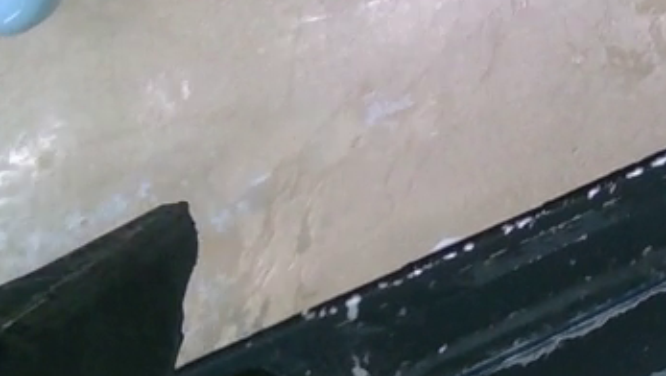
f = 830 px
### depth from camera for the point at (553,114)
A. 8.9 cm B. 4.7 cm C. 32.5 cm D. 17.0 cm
C

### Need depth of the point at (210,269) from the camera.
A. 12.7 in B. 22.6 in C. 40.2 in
A

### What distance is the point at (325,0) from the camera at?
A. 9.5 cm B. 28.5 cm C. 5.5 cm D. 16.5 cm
B

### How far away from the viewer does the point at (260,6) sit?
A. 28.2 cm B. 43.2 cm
A

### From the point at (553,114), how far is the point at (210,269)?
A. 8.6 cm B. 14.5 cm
B

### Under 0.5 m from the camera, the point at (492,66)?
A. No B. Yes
B

